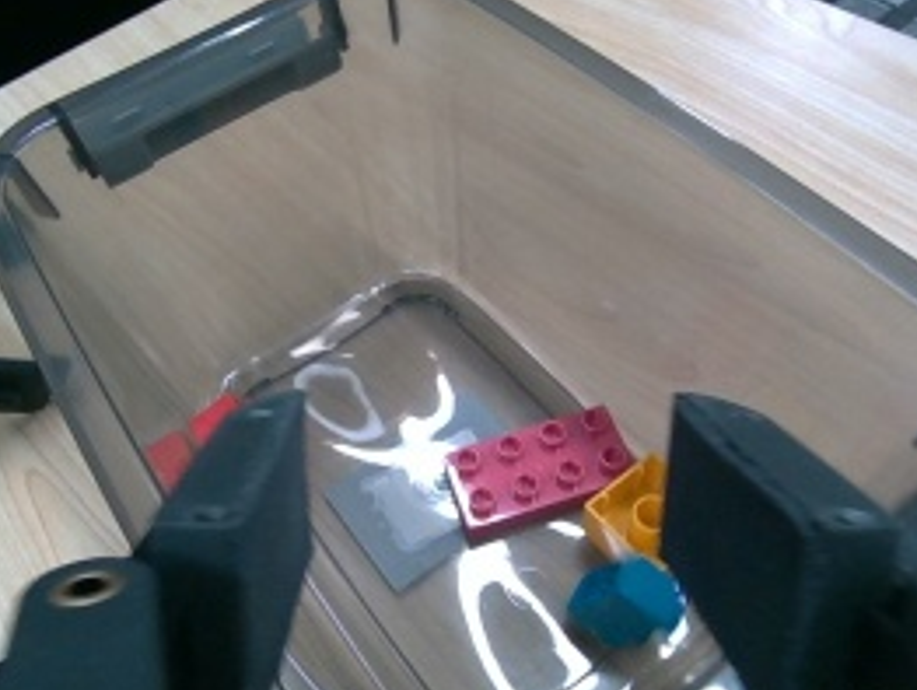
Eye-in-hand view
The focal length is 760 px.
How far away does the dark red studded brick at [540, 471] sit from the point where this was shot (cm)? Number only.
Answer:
27
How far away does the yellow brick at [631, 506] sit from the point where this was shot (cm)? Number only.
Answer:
25
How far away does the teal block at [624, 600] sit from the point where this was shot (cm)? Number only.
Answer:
23
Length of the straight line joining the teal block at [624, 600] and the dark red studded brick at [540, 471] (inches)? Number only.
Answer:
2
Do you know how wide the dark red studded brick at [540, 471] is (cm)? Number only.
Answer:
3
